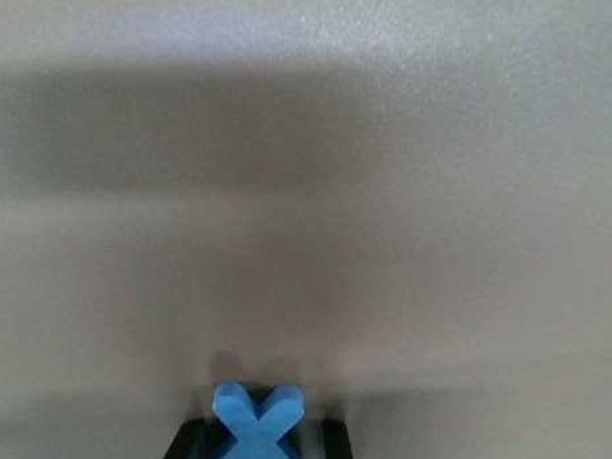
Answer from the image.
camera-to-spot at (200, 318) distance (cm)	14.0
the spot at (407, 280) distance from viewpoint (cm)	13.8
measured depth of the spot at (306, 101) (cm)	12.7
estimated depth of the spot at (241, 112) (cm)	12.7
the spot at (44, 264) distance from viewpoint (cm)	13.5
